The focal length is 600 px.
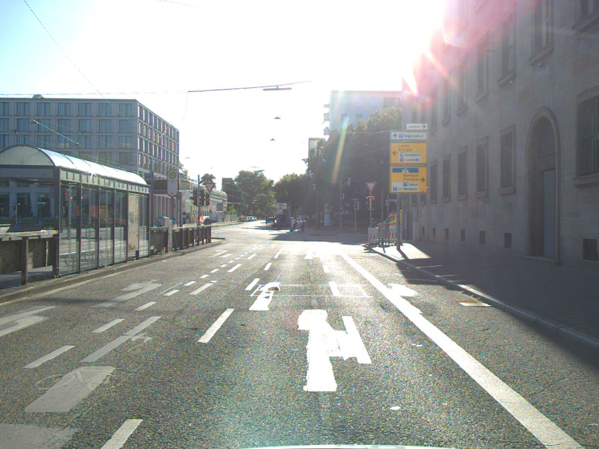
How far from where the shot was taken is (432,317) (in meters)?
9.62

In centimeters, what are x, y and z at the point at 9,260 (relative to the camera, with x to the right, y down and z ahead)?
(-580, 69, 1239)

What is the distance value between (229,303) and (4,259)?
15.5 feet

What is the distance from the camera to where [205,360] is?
6660 millimetres

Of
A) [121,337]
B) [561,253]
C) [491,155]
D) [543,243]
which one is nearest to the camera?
[121,337]

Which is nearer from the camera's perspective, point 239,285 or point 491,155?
point 239,285

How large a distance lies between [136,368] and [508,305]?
23.3 ft

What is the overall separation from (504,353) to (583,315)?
288 cm

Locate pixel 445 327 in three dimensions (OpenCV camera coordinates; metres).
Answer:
(2.14, 1.43, 8.76)

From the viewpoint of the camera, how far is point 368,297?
12.1 metres

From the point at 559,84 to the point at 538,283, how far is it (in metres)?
7.32

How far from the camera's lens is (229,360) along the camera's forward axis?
22.1ft

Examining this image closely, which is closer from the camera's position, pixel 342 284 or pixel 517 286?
pixel 517 286

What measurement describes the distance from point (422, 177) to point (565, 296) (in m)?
20.9

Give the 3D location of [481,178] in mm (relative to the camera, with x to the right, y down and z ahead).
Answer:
(7889, -1892, 25865)

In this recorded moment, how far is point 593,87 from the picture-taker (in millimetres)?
15682

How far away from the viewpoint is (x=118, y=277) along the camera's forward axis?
51.0 feet

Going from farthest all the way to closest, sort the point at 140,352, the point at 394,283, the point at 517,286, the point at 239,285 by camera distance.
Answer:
the point at 394,283, the point at 239,285, the point at 517,286, the point at 140,352

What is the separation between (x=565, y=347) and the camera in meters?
7.43

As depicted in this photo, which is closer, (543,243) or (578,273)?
(578,273)

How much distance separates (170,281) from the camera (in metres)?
14.9

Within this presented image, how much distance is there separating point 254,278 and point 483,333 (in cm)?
834

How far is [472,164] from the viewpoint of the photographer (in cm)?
2765
